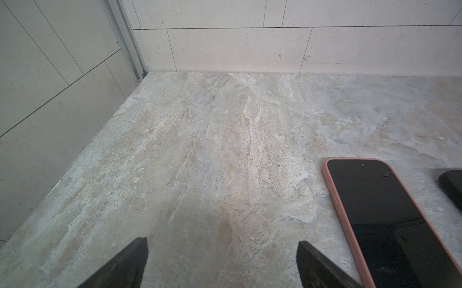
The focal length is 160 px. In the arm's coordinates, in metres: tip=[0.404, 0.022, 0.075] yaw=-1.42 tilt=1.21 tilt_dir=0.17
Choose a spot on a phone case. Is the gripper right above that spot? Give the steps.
Phone case: pixel (366, 278)
Spot straight below the gripper: (225, 268)
Gap right in the image ≈ 0.114 m
Gap up in the image ≈ -0.009 m
Image right, in the arm's axes = (cos(yaw), sin(yaw)) = (cos(-1.42), sin(-1.42)) = (0.150, -0.989)
Image up, in the arm's axes = (-sin(yaw), cos(yaw)) = (0.989, 0.150)
Move = gap right * image right + gap up * image up = 0.114 * (0.150, -0.989) + (-0.009) * (0.989, 0.150) = (0.008, -0.114) m
Target = tip + move = (0.404, 0.022) + (0.008, -0.114) = (0.412, -0.092) m
Distance to move = sqrt(0.008^2 + (-0.114)^2) = 0.114 m
Lined up (within 0.02 m)? 0.114 >= 0.02, so no
